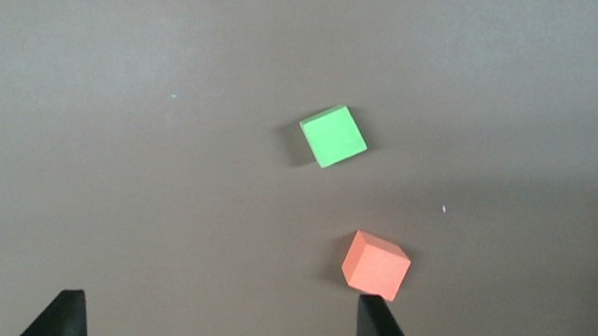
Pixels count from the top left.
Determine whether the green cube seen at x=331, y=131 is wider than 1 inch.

yes

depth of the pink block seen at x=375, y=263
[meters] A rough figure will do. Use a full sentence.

The pink block seen at x=375, y=263 has a depth from the camera of 0.59 meters.

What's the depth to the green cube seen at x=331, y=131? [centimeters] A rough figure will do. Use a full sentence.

Relative to the camera, the green cube seen at x=331, y=131 sits at a depth of 57 centimeters.

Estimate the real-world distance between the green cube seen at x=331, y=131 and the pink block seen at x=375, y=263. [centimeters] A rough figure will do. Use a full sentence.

Measured point to point, the green cube seen at x=331, y=131 and the pink block seen at x=375, y=263 are 18 centimeters apart.

